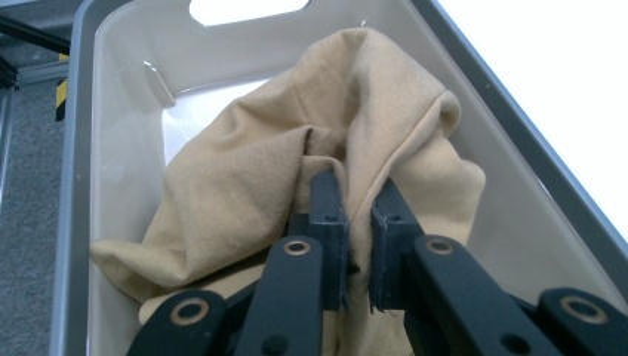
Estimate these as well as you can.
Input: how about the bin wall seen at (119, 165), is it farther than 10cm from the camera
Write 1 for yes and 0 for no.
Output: 1
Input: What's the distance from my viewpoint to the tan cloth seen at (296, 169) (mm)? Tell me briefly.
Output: The distance between the lens and the tan cloth seen at (296, 169) is 113mm.
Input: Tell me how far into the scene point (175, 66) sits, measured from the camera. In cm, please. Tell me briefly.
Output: The distance from the camera to point (175, 66) is 23.6cm.
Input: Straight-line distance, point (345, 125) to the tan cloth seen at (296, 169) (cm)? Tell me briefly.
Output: A string stretched from point (345, 125) to the tan cloth seen at (296, 169) would measure 3.1cm.
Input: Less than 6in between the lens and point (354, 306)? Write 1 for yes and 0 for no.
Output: 1
